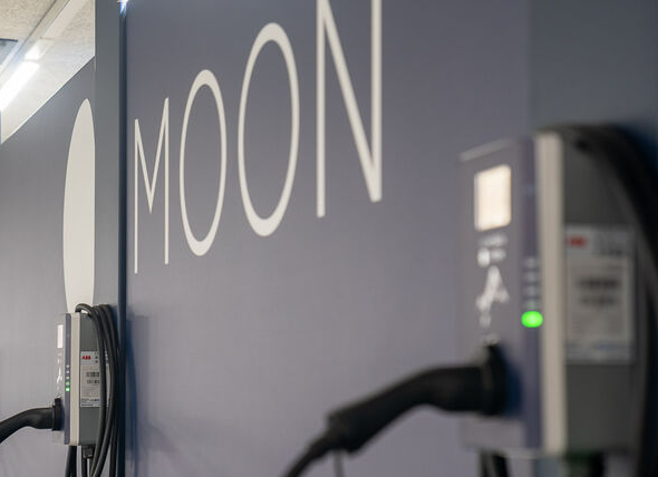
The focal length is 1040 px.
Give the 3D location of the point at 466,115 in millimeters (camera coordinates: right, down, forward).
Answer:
(159, -142, 1214)

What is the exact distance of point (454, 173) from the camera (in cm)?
122

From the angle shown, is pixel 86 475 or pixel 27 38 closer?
pixel 86 475

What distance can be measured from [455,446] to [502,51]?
1.47 feet

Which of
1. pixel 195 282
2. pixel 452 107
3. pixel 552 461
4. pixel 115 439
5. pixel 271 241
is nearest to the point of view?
pixel 552 461

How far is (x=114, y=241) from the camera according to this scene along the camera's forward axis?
2.43 metres

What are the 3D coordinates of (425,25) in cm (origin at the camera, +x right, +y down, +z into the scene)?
(12, -26, 130)

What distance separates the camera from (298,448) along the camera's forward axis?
1.57 m

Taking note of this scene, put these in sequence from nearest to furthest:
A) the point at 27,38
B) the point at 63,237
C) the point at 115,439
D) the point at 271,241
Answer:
1. the point at 271,241
2. the point at 115,439
3. the point at 63,237
4. the point at 27,38

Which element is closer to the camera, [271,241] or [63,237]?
[271,241]

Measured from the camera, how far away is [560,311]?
32.6 inches

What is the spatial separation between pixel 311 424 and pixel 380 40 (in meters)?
0.56

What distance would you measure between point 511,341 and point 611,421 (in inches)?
4.0

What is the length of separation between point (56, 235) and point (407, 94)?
190cm

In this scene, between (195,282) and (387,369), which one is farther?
(195,282)

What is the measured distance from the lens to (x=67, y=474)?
8.22ft

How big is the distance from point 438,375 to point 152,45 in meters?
1.59

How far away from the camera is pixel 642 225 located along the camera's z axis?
82 cm

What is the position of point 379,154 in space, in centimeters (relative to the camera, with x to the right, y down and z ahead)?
(7, -11, 136)

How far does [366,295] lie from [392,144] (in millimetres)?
205

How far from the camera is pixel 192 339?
202 centimetres

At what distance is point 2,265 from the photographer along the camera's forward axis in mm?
3652

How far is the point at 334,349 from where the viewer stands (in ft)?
4.83
